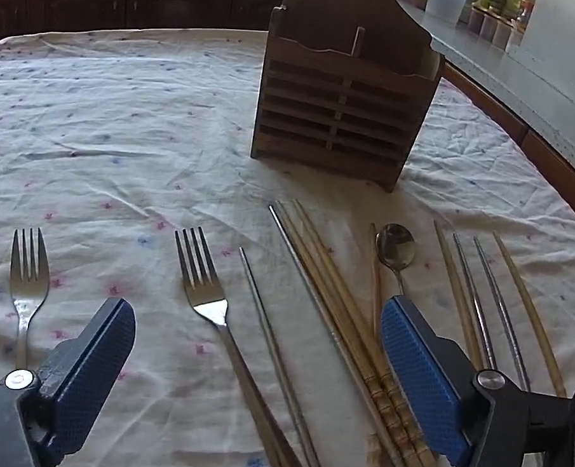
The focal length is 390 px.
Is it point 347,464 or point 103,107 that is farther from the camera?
point 103,107

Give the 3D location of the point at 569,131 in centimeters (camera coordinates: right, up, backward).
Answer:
(48.6, 15.8, -52.5)

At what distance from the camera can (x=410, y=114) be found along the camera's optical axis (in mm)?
315

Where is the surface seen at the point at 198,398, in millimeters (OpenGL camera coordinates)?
(-45, -89, -193)

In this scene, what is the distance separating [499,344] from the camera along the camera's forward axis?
0.260 m

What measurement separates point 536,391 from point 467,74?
650mm

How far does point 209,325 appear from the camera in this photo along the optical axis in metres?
0.227

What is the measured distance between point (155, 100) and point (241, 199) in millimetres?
184

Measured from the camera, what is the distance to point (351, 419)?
20.2 centimetres

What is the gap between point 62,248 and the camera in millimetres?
237

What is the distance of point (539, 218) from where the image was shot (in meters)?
0.394

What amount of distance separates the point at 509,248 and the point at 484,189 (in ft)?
0.311

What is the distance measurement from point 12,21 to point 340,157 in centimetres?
128.0

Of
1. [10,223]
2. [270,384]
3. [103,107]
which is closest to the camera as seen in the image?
[270,384]

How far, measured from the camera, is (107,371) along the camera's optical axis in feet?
0.291

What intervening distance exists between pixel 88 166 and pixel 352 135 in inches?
9.18

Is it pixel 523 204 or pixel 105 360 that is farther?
pixel 523 204

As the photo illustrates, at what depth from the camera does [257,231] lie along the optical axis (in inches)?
11.51

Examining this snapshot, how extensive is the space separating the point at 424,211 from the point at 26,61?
54.5cm

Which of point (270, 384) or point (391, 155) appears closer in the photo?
point (270, 384)

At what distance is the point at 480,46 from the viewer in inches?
33.80

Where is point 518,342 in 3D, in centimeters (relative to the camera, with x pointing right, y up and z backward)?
(18.1, -8.9, -26.1)

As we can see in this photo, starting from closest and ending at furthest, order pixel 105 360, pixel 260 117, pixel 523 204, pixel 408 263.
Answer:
pixel 105 360
pixel 408 263
pixel 260 117
pixel 523 204
